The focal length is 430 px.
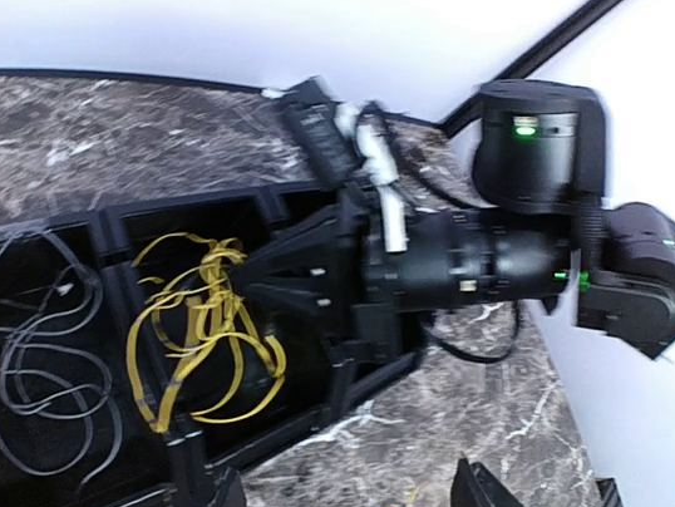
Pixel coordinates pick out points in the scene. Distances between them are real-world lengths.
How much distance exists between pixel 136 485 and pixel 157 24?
1.336 feet

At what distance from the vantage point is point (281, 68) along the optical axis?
0.504 m

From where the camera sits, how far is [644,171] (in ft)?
1.778

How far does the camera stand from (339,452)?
1.087 ft

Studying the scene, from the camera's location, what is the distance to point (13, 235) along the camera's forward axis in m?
0.186

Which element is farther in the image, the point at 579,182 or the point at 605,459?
the point at 605,459

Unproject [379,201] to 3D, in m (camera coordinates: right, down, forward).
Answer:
(0.022, -0.027, 0.220)

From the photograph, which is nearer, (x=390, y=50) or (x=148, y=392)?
(x=148, y=392)

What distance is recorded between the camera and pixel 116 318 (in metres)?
0.207

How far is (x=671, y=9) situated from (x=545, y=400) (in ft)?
2.121

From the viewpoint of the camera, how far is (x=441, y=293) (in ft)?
0.740

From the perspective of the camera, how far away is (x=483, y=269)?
0.724 feet

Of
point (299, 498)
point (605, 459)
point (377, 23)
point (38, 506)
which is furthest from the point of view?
point (605, 459)

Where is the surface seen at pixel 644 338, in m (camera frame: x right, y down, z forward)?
(0.160, 0.044, 0.183)

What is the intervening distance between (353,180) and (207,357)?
0.179 m

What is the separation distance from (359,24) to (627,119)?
443 millimetres

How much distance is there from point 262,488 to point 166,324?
0.140 meters

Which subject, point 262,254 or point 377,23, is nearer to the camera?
point 262,254

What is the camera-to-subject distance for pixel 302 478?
11.92 inches

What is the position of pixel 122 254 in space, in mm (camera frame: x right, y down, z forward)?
(-122, 0, 224)

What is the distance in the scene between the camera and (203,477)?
0.748 ft

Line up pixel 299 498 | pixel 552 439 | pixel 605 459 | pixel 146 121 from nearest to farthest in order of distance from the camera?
pixel 299 498
pixel 146 121
pixel 552 439
pixel 605 459

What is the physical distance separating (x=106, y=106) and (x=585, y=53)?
70.4 centimetres
